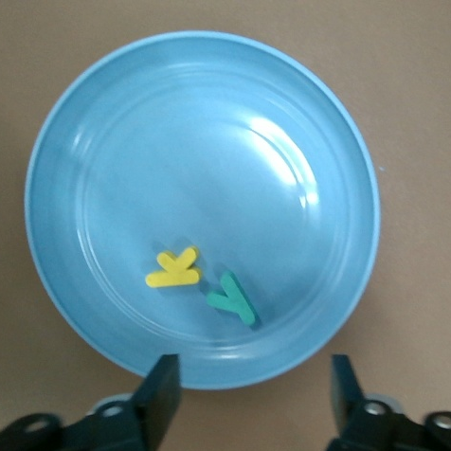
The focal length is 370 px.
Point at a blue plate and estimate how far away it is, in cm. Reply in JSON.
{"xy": [114, 142], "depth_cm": 21.1}
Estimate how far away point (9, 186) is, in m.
0.230
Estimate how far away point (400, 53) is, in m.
0.209
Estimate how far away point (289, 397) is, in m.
0.243
